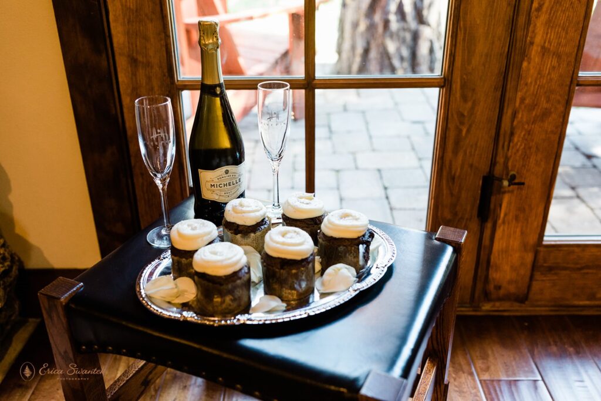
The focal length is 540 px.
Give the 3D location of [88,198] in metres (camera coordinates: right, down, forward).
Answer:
(-0.55, 0.00, 1.41)

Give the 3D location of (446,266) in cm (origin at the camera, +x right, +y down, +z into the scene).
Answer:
(24, 11, 90)

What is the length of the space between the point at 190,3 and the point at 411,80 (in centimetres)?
53

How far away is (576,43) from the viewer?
3.90 feet

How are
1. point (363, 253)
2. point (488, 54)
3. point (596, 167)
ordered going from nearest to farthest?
point (363, 253), point (488, 54), point (596, 167)

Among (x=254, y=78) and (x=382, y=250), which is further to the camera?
(x=254, y=78)

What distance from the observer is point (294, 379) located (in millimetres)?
681

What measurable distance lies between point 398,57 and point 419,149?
0.94 metres

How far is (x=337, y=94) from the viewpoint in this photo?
1317 millimetres

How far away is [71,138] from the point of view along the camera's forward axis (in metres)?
1.33

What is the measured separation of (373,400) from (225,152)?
0.60m

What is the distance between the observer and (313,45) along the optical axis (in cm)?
121

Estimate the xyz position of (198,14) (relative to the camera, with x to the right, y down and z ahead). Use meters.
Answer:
(-0.23, -0.42, 1.23)

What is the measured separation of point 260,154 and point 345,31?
3.01 feet

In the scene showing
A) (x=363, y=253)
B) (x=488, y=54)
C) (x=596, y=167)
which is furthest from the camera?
(x=596, y=167)

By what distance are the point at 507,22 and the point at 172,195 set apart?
0.89 metres

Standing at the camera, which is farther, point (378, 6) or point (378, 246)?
point (378, 6)

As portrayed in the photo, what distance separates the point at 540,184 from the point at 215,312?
936 mm

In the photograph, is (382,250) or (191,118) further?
(191,118)

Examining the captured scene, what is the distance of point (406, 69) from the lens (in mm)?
1256

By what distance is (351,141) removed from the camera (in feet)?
7.12

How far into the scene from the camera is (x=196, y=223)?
0.85m

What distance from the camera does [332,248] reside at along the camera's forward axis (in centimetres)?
87
